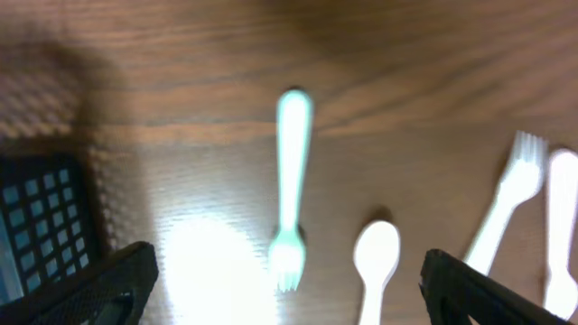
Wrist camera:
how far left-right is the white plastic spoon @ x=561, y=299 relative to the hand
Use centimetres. Probably 24.3cm right.
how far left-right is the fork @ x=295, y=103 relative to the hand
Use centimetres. Probably 0.6cm right.
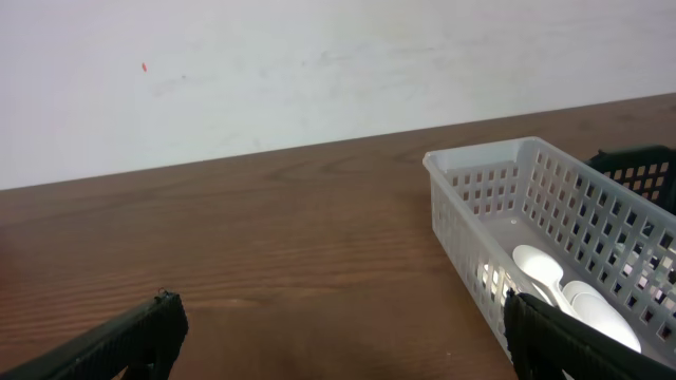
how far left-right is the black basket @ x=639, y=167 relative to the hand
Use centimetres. Probably 28.9cm right.
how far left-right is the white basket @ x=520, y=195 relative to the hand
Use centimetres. Probably 19.5cm right.
